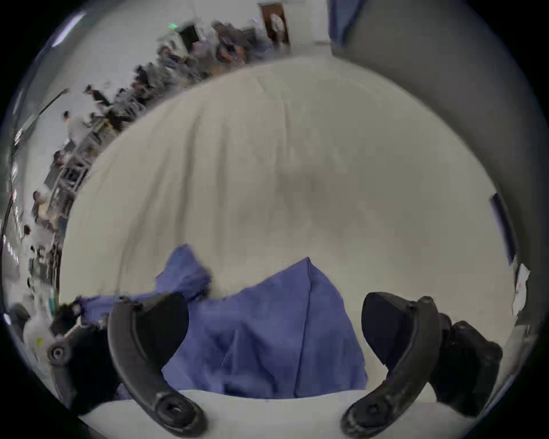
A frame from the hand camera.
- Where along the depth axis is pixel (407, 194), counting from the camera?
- 0.184 meters
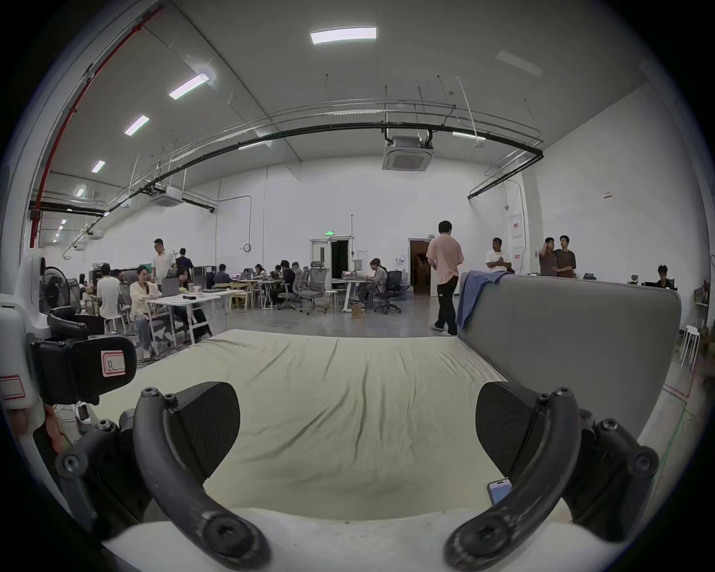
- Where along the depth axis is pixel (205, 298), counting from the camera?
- 1.896 meters
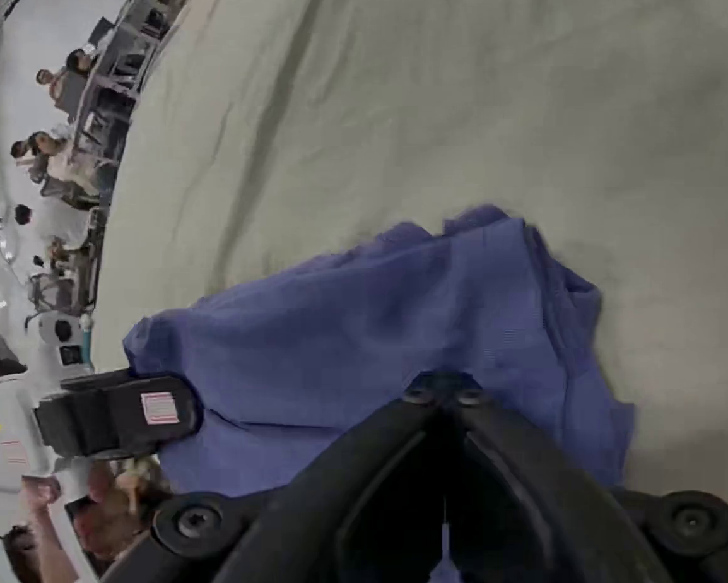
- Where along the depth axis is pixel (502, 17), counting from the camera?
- 0.130 meters
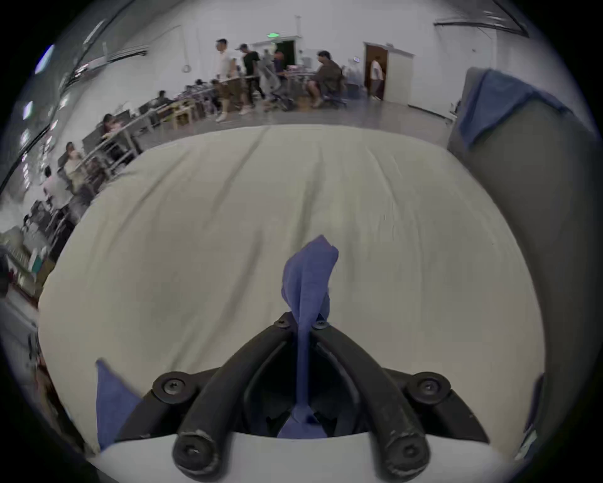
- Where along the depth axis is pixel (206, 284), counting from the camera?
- 0.263 meters
